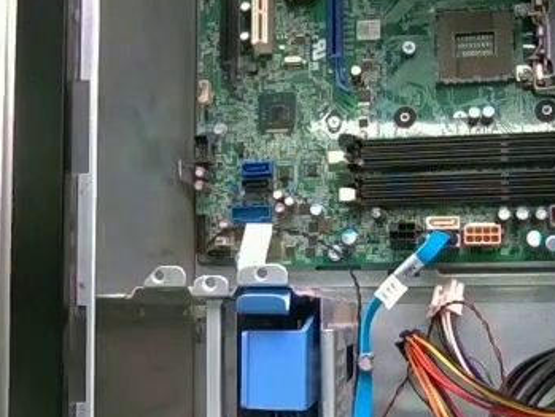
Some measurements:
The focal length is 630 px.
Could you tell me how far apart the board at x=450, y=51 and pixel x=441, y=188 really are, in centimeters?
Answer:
7.6
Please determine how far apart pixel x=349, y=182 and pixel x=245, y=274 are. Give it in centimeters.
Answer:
14.5
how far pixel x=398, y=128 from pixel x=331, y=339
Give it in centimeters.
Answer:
17.0
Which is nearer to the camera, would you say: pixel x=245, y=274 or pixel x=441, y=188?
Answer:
pixel x=245, y=274
